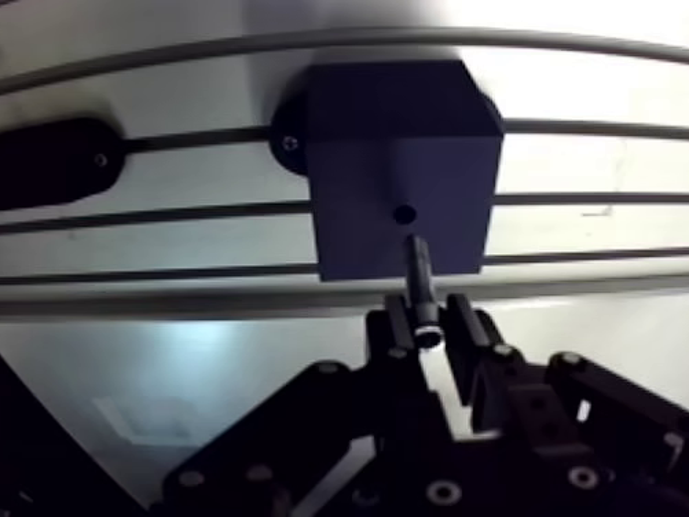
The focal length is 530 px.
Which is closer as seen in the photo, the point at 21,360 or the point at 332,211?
the point at 332,211

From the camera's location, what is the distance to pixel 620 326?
0.372 metres

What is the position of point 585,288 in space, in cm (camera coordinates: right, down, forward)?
(17.1, 2.1, 34.8)

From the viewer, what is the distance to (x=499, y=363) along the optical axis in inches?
5.13

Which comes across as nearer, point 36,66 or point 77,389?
point 36,66

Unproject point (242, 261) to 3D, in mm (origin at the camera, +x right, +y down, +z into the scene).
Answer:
(-64, 2, 329)

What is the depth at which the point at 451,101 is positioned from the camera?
207 millimetres

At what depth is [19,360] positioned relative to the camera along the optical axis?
387 millimetres

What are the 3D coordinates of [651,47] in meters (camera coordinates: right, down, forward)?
(0.164, -0.113, 0.230)

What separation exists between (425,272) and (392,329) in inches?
1.63

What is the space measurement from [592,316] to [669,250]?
0.253 ft

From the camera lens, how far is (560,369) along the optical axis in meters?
0.127

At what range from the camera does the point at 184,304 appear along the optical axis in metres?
0.350

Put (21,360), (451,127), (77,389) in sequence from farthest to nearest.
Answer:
1. (77,389)
2. (21,360)
3. (451,127)

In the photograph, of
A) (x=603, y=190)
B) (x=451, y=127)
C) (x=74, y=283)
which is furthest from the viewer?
(x=74, y=283)

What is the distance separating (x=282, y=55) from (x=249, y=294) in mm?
171

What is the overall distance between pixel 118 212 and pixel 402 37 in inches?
7.52

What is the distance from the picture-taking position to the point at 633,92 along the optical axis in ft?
0.803

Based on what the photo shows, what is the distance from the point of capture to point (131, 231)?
0.308 metres

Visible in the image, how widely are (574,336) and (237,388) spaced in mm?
269

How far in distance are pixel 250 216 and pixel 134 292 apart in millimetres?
113

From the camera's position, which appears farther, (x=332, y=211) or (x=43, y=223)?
(x=43, y=223)

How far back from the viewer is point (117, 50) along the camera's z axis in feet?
0.737
